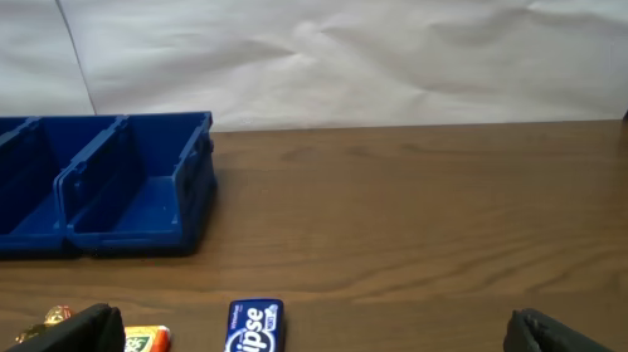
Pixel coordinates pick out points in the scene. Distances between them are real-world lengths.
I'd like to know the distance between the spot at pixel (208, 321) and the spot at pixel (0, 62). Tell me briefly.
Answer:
~498 mm
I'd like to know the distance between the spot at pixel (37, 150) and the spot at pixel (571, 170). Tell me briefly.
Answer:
~627 mm
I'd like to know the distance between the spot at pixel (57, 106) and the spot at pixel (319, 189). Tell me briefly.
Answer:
~407 mm
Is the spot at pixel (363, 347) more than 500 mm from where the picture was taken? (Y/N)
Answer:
N
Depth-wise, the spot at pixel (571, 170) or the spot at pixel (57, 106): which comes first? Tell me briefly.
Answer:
Looks like the spot at pixel (571, 170).
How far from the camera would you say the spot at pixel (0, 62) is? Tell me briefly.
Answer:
That's 558 mm.
